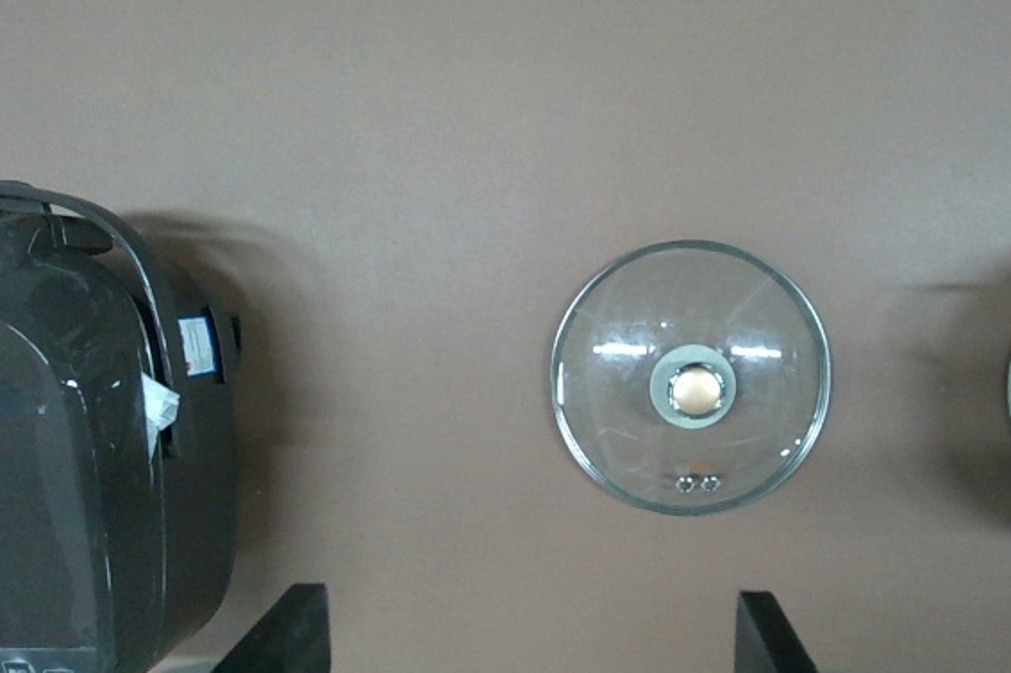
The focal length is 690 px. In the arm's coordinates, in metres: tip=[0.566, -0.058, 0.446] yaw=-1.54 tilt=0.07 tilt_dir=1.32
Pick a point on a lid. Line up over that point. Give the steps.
Lid: pixel (692, 354)
Where the gripper would land: (598, 401)
Gap right in the image: about 0.078 m
Gap up in the image: about 0.042 m
Image right, in the arm's axes = (cos(yaw), sin(yaw)) = (cos(-1.54), sin(-1.54)) = (0.031, -1.000)
Image up, in the arm's axes = (-sin(yaw), cos(yaw)) = (1.000, 0.031)
Move = gap right * image right + gap up * image up = 0.078 * (0.031, -1.000) + 0.042 * (1.000, 0.031) = (0.044, -0.077) m
Goal = tip + move = (0.566, -0.058) + (0.044, -0.077) = (0.610, -0.135) m
Length of the move = sqrt(0.044^2 + (-0.077)^2) = 0.089 m
Lined up already (within 0.02 m)? 0.089 >= 0.02, so no
